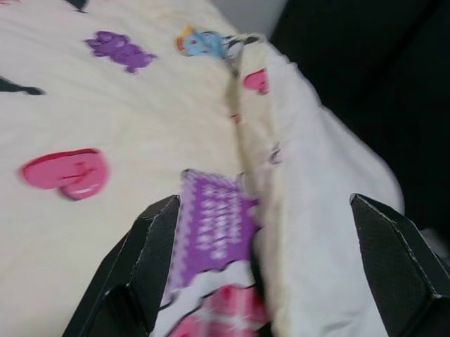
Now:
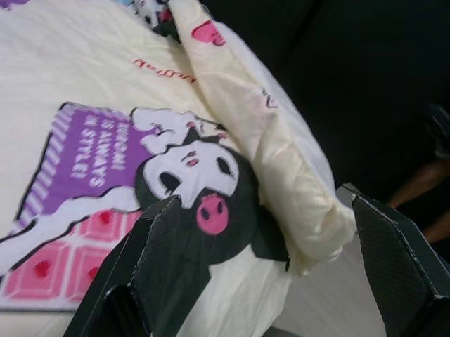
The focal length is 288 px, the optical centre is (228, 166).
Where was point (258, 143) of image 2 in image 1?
hidden
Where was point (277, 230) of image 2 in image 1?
hidden
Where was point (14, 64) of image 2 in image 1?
[145, 131]
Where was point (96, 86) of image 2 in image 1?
[207, 149]
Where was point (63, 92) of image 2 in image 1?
[184, 158]
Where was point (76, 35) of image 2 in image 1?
[185, 94]
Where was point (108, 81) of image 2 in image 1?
[216, 143]
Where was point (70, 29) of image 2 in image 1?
[181, 88]
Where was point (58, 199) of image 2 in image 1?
[192, 273]
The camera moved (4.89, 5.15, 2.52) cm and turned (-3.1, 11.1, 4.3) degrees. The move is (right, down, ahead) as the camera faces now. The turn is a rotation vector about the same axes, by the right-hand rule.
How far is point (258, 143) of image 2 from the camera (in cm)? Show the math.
Match in image 1: hidden, so can't triangulate
Estimated depth ~ 31.2 cm
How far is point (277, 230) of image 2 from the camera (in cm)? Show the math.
Match in image 1: hidden, so can't triangulate
Estimated depth ~ 32.3 cm
